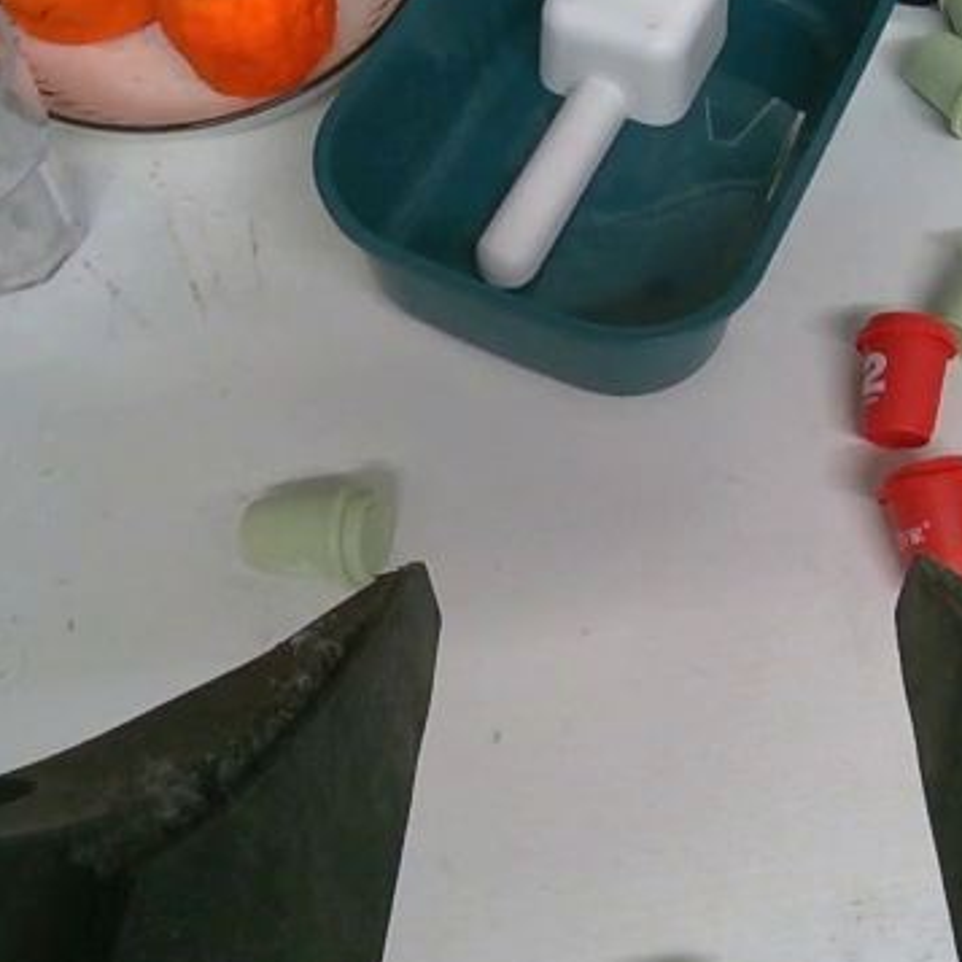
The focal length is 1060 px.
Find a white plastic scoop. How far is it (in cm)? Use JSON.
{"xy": [599, 79], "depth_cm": 43.1}
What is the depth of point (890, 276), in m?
0.417
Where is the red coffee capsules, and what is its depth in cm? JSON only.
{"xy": [904, 375], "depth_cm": 36.7}
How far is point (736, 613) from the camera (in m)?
0.358
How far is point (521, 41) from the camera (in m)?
0.456
